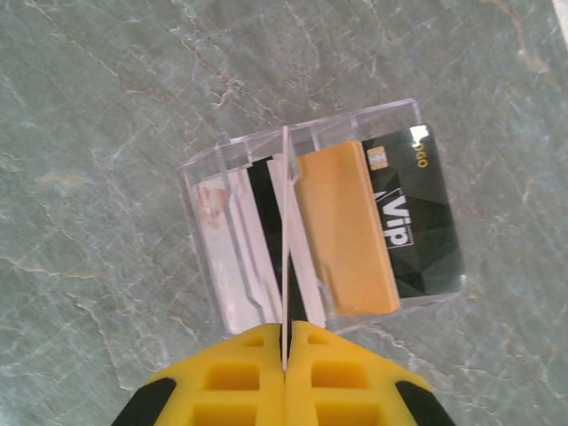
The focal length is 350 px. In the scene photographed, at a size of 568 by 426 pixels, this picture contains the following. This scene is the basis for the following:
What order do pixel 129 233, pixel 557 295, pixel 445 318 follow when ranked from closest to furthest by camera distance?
pixel 129 233 < pixel 445 318 < pixel 557 295

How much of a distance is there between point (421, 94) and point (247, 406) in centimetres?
25.1

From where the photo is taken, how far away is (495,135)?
271mm

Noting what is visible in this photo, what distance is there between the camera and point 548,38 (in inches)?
11.57

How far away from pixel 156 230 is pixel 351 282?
10.9 centimetres

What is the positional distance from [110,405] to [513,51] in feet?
1.238

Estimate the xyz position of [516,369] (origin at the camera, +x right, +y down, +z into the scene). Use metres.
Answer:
(0.184, 0.121, 0.269)

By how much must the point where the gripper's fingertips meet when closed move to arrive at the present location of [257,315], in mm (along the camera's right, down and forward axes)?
(-13, 18, 89)

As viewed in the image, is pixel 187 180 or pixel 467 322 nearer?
pixel 187 180

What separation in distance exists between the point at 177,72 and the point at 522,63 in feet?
0.899

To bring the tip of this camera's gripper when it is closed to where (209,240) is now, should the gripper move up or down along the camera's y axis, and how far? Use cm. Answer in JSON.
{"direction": "up", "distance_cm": 1.9}

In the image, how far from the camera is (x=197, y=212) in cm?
20.1

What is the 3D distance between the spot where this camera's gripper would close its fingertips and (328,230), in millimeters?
85

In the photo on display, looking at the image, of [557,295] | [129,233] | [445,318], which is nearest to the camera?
[129,233]

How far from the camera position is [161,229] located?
194 millimetres

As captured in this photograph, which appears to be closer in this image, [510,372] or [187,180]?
[187,180]

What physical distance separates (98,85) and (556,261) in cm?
35.9

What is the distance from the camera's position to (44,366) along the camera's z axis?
6.88 inches

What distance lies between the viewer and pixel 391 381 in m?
0.063

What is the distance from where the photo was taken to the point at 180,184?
0.198 meters

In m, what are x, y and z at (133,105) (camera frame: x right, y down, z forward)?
(-0.081, -0.060, 0.192)

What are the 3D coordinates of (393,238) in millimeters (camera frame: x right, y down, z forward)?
(59, 13, 180)

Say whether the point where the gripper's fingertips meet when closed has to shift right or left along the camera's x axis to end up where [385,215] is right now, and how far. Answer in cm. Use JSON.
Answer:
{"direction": "right", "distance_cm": 5.3}

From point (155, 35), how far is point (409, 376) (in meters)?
0.209

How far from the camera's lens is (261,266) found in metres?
0.177

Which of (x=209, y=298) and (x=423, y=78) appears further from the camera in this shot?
(x=423, y=78)

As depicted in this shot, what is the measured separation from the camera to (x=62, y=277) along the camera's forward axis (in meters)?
0.179
